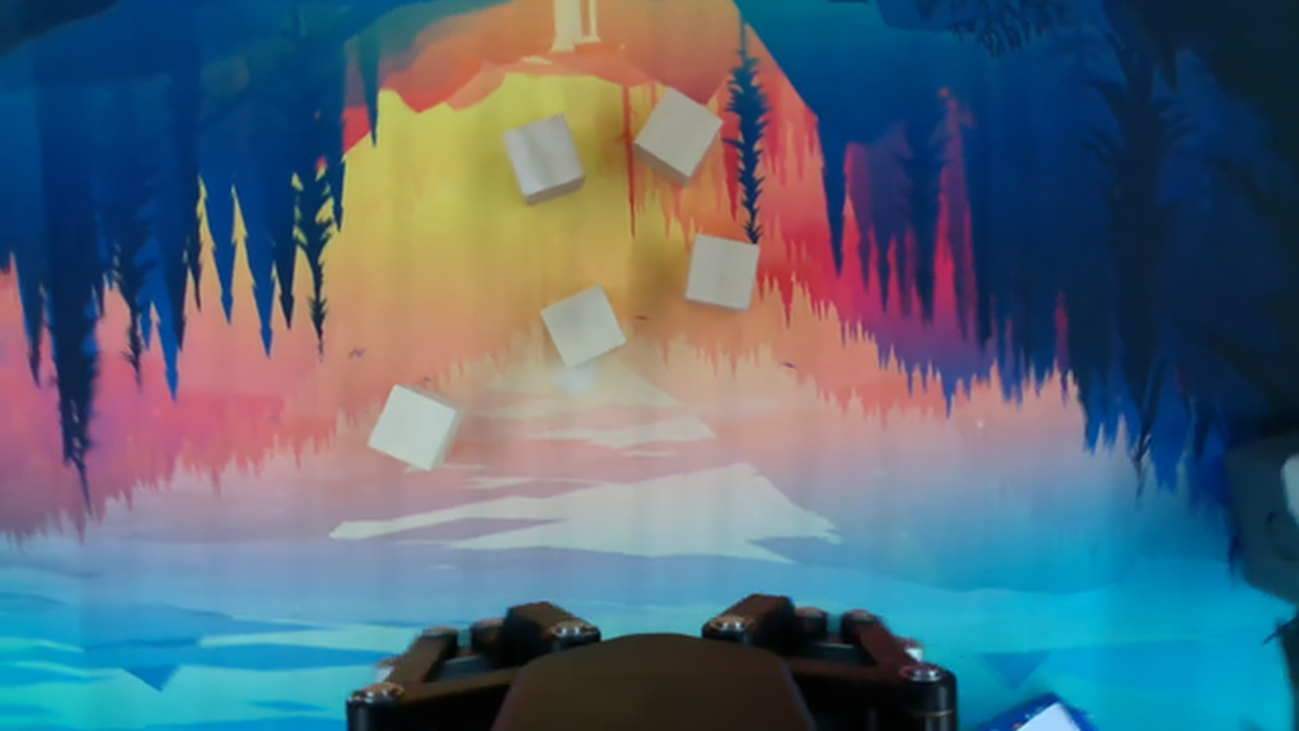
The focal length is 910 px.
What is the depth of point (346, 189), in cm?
43.8
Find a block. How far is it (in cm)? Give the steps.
Pixel: (682, 128)
Edges: (656, 171), (698, 104)
Span in pixels = sqrt((698 - 656)^2 + (171 - 104)^2) = 79 px
True span ≈ 3.5 cm
Distance = focal length * true span / span in pixels = 910 * 3.5 / 79 = 40.3 cm
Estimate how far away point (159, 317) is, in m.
0.43
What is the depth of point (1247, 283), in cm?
46.3
